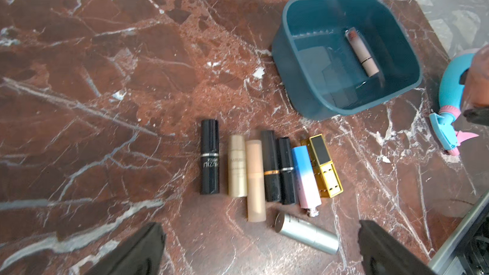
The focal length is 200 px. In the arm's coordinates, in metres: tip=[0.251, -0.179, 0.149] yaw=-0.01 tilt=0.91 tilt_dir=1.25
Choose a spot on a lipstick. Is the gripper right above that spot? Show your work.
Lipstick: pixel (209, 124)
Spot straight below the gripper: (211, 216)
Offset right in the image ≈ -0.014 m
Offset up in the image ≈ 0.089 m
Image right, in the arm's axes = (cos(yaw), sin(yaw)) = (cos(-0.01), sin(-0.01)) = (1.000, -0.010)
Image up, in the arm's axes = (-sin(yaw), cos(yaw)) = (0.010, 1.000)
Move = offset right × image right + offset up × image up = -0.014 × (1.000, -0.010) + 0.089 × (0.010, 1.000) = (-0.013, 0.089) m
Goal = tip + move = (0.251, -0.179) + (-0.013, 0.089) = (0.238, -0.090) m
Length of the move = √((-0.013)² + 0.089²) = 0.090 m
Lined up (within 0.02 m)? 0.090 ≥ 0.02, so no
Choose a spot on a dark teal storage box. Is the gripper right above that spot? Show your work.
Dark teal storage box: pixel (329, 86)
Spot straight below the gripper: (211, 216)
Offset right in the image ≈ 0.175 m
Offset up in the image ≈ 0.180 m
Image right, in the arm's axes = (cos(yaw), sin(yaw)) = (cos(-0.01), sin(-0.01)) = (1.000, -0.010)
Image up, in the arm's axes = (-sin(yaw), cos(yaw)) = (0.010, 1.000)
Move = offset right × image right + offset up × image up = 0.175 × (1.000, -0.010) + 0.180 × (0.010, 1.000) = (0.177, 0.178) m
Goal = tip + move = (0.251, -0.179) + (0.177, 0.178) = (0.428, -0.001) m
Length of the move = √(0.177² + 0.178²) = 0.251 m
Lined up (within 0.02 m)? 0.251 ≥ 0.02, so no
